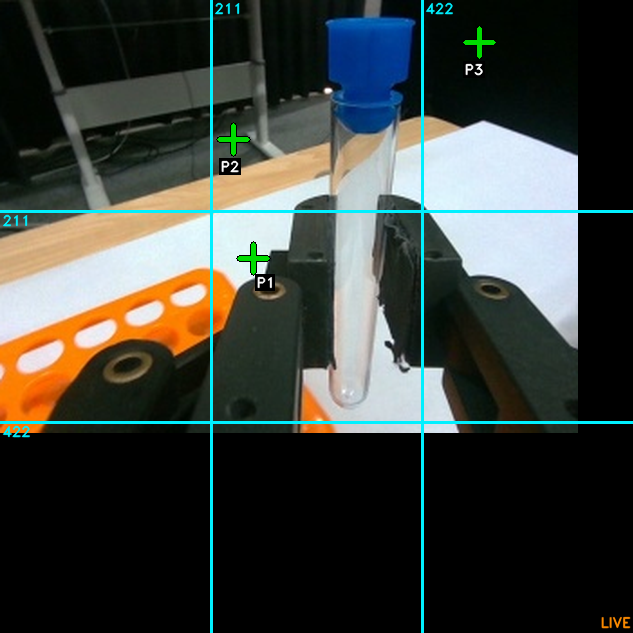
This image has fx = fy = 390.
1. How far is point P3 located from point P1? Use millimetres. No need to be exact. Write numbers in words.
One thousand one hundred thirty-two millimetres
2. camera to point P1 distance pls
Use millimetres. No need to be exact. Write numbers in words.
Three hundred three millimetres
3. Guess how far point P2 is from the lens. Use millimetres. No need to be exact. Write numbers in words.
One thousand nine hundred eighty-eight millimetres
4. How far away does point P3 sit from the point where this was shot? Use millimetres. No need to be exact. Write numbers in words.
One thousand one hundred five millimetres
